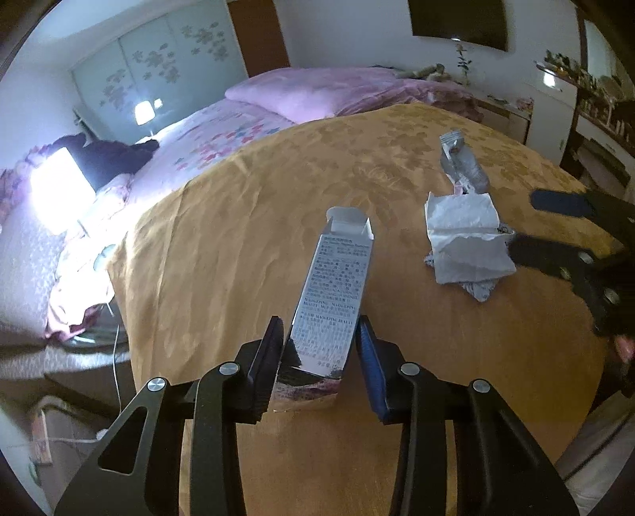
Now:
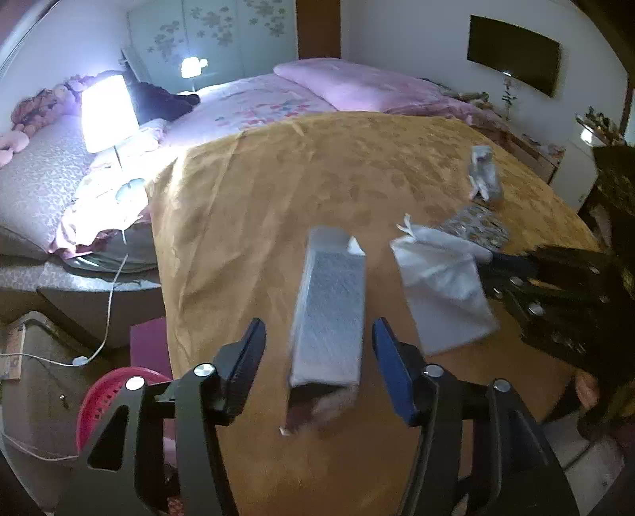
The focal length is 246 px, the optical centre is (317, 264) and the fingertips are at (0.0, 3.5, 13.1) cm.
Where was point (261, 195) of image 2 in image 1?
[205, 272]
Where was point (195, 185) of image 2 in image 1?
[143, 267]
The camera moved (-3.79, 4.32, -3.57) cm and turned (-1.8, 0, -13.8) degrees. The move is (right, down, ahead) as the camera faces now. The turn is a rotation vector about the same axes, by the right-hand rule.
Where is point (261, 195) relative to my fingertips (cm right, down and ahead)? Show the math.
In image 1: (205, 272)
Lens distortion: too large to triangulate
Depth by eye ≈ 22.8 cm
Right of the camera ≈ -5.4 cm
Down from the camera ≈ -6.6 cm
Offset = (right, down, depth) − fingertips = (-5.4, -6.6, 22.8) − (0.0, 3.5, 13.1) = (-5.4, -10.1, 9.7) cm
If I closed now, would that point be between the fingertips? no
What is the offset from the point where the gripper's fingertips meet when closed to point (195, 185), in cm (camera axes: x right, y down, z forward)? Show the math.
In image 1: (143, 267)
Lens distortion: too large to triangulate
Depth by eye ≈ 24.5 cm
Right of the camera ≈ -14.0 cm
Down from the camera ≈ -9.0 cm
Offset = (right, down, depth) − fingertips = (-14.0, -9.0, 24.5) − (0.0, 3.5, 13.1) = (-14.0, -12.5, 11.4) cm
If I closed now, would that point be between the fingertips? no
